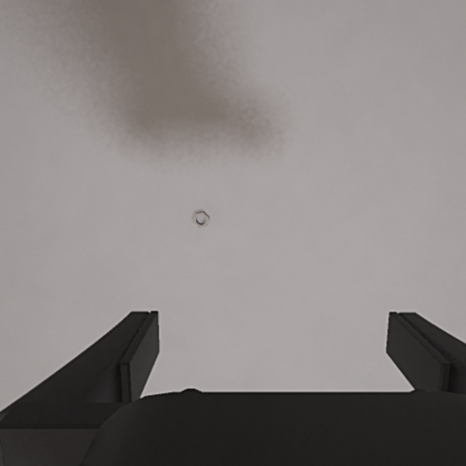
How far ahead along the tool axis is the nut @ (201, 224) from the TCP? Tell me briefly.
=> Roughly 22.5 centimetres ahead of the tips.
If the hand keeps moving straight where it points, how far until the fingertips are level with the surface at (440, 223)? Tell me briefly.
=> Approx. 22.5 centimetres.
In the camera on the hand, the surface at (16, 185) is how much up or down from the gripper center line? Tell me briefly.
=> Should be 2.8 centimetres up.
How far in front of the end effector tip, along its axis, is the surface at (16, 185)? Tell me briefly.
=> Still 23.4 centimetres.
